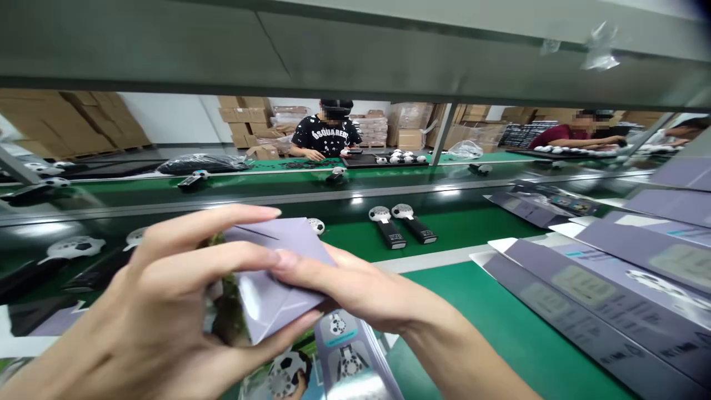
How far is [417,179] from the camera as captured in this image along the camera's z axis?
1249mm

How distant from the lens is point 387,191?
1.32 metres

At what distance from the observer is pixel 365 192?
52.57 inches

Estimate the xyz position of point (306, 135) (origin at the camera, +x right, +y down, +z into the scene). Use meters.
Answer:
(-0.386, -0.579, 1.233)

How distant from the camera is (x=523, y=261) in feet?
0.99

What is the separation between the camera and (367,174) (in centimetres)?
123.9

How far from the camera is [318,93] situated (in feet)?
3.26

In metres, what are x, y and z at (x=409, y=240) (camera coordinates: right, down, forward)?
(0.120, 0.141, 0.429)

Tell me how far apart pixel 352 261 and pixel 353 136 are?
4.786ft

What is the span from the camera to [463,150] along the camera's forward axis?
1.44 metres

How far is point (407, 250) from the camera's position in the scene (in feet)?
1.33

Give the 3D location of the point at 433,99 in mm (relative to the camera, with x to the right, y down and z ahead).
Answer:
(399, -715, 956)

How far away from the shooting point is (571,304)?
0.804 feet
